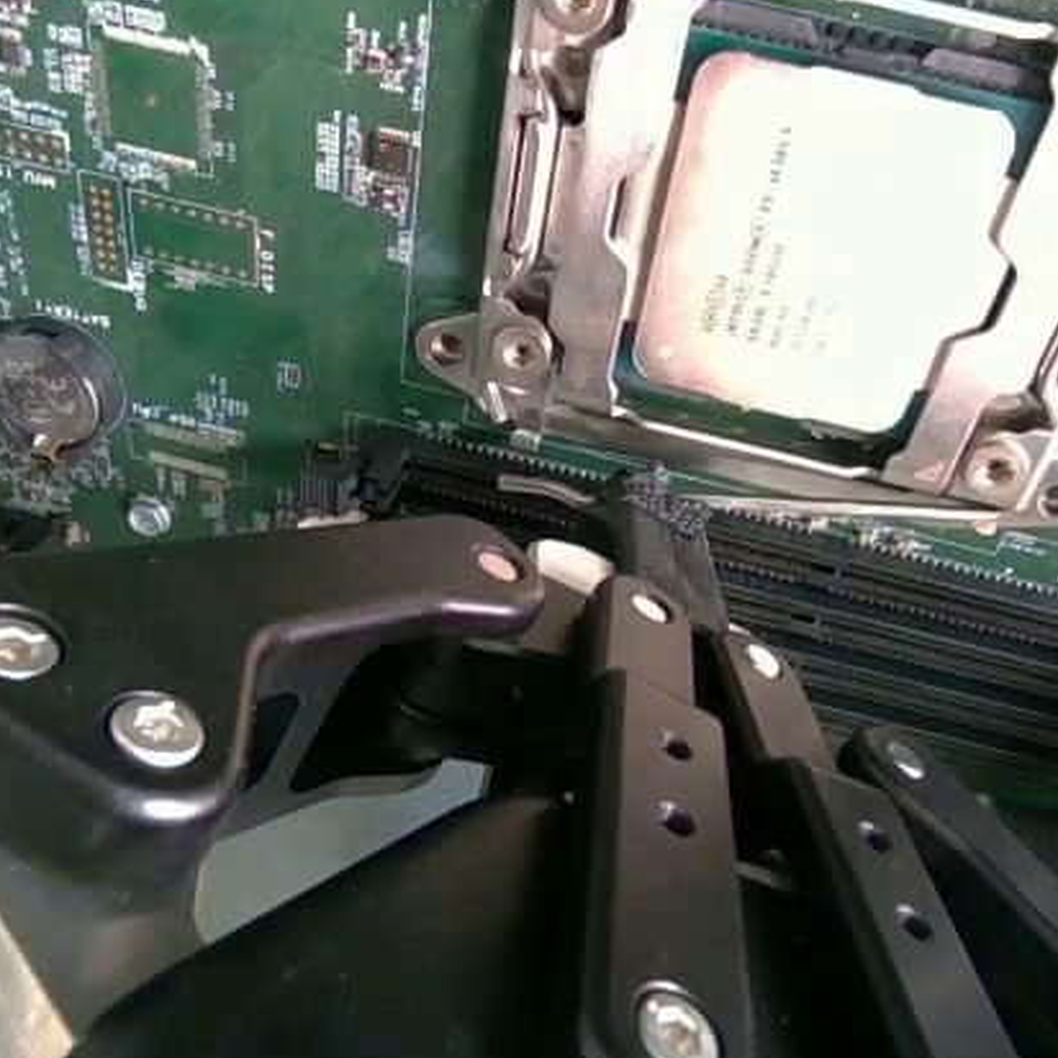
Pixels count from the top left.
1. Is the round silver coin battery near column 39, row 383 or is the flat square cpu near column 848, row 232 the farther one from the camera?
round silver coin battery
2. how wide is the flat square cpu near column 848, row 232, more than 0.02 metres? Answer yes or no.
yes
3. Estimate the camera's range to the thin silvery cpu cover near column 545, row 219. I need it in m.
0.135
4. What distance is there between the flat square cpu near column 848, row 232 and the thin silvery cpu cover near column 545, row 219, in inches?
1.5
